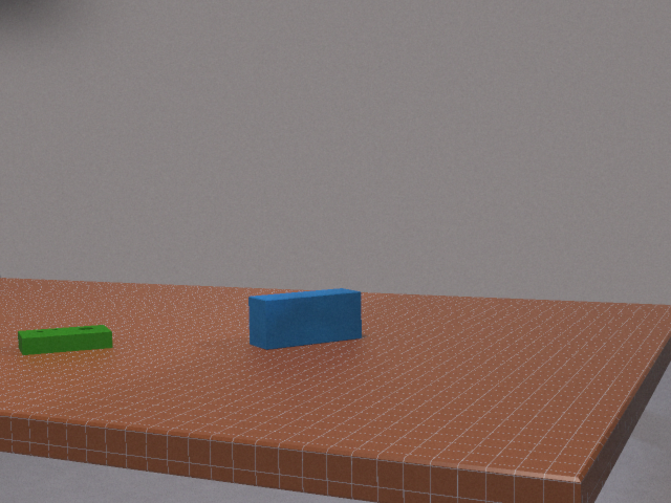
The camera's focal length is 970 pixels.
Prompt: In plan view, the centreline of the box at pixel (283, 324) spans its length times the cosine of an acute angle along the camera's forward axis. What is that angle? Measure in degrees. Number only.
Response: 59

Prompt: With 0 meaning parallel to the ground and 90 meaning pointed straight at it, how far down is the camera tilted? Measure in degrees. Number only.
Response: 5

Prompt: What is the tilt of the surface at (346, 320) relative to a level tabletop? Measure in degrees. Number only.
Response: 90

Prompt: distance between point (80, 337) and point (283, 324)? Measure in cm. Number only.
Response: 20.0

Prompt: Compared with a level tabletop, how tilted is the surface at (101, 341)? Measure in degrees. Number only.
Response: 90

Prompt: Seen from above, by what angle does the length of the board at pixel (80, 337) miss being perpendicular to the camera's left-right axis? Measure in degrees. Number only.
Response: 67

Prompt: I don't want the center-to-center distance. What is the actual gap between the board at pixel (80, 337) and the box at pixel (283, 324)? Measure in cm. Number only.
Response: 13.6

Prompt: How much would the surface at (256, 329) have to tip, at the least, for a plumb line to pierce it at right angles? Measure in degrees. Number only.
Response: 90

